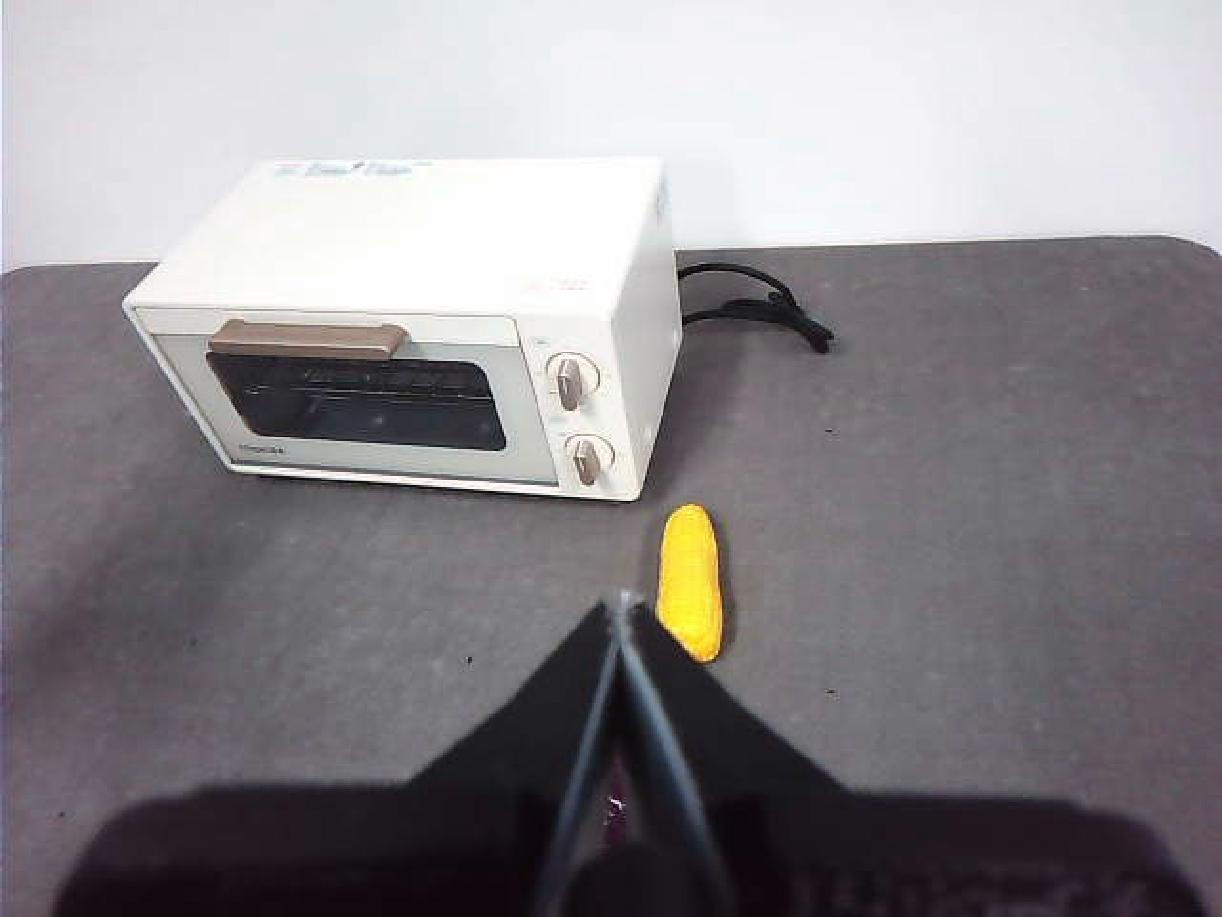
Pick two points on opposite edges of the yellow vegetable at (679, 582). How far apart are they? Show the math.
Real size ~ 4.1 cm
Edges: (659, 582), (718, 582)
Size in the image = 718 - 659 = 59 px
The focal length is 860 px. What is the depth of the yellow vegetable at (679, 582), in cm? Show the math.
Depth = focal length * real size / size in the image = 860 * 4.1 / 59 = 59.8 cm
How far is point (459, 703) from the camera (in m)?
0.583
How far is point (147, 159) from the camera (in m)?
0.957
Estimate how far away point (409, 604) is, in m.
0.645
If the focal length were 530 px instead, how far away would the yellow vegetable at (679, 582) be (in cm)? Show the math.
Depth = focal length * real size / size in the image = 530 * 4.1 / 59 = 36.8 cm
